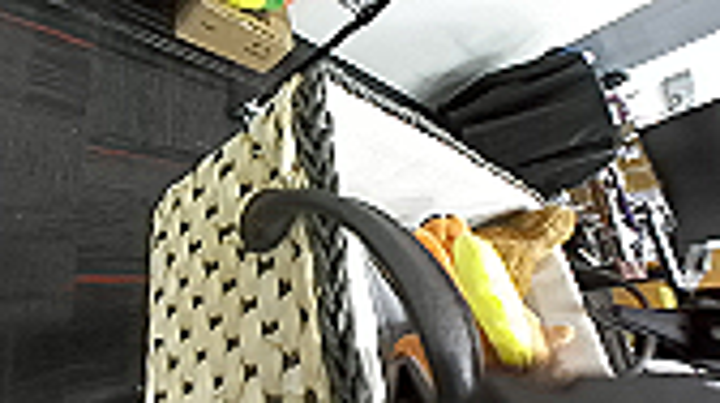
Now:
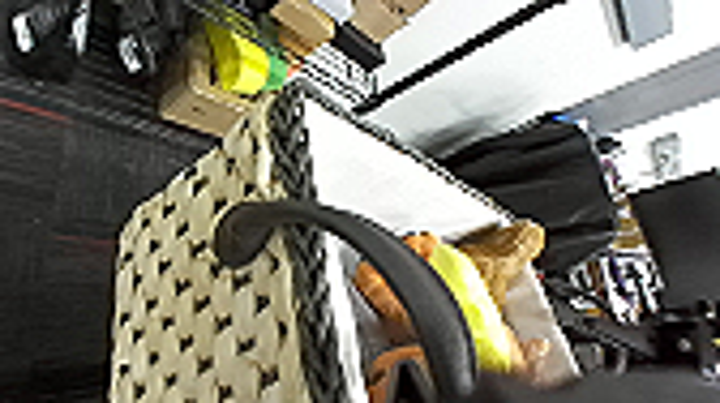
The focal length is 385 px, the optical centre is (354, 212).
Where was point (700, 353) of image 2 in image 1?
out of view
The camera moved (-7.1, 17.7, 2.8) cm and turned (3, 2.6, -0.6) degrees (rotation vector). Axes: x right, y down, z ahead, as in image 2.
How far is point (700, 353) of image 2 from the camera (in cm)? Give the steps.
Same point in image 1: out of view, so can't triangulate
Estimated depth ≈ 36.8 cm
